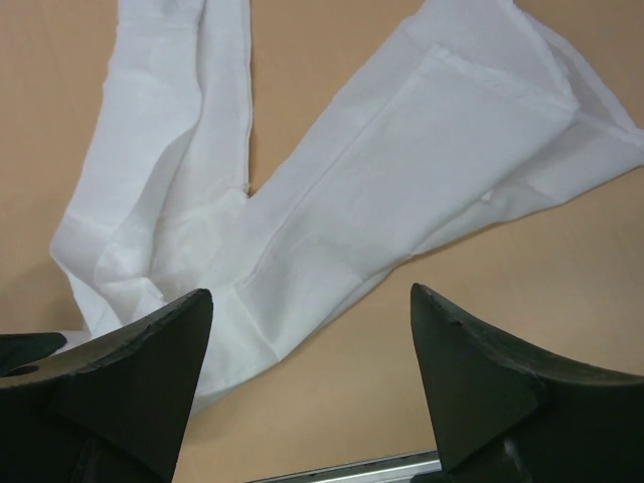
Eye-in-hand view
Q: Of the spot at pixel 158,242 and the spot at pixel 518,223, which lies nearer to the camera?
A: spot at pixel 518,223
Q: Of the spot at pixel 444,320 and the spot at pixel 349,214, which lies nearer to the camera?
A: spot at pixel 444,320
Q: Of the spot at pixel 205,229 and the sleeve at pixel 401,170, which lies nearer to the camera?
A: sleeve at pixel 401,170
